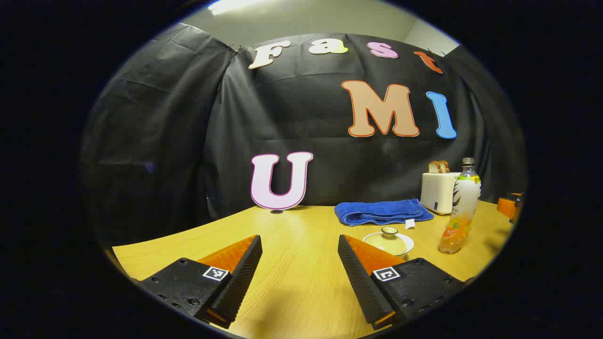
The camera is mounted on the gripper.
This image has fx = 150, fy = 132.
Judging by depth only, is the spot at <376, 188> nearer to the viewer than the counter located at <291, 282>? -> No.
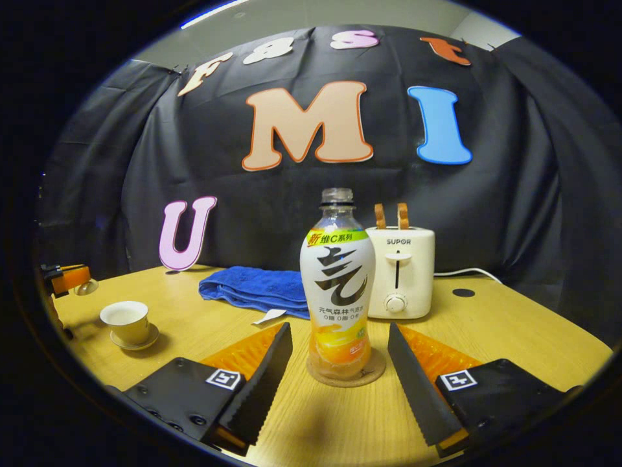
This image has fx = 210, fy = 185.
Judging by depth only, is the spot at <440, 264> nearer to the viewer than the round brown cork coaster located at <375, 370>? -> No.
